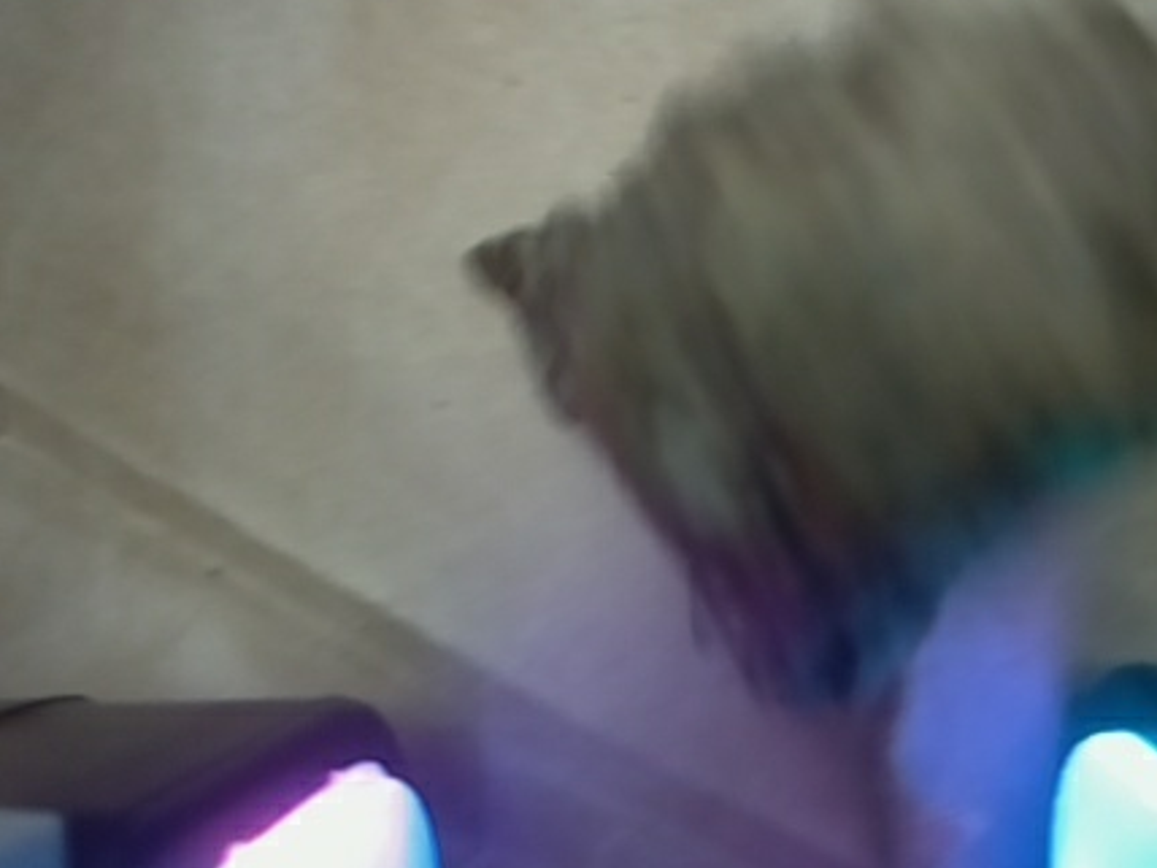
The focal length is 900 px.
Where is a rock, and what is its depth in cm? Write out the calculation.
Position in the image: (909, 358)
Edges: (738, 63), (1062, 486)
Apparent span = √((1062 − 738)² + (486 − 63)²) = 533 px
Actual span ≈ 3.8 cm
Distance from the camera = focal length × actual span ÷ apparent span = 900 × 3.8 ÷ 533 = 6.4 cm
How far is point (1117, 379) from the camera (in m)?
0.063
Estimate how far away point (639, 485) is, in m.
0.067
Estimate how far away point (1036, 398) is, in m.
0.063
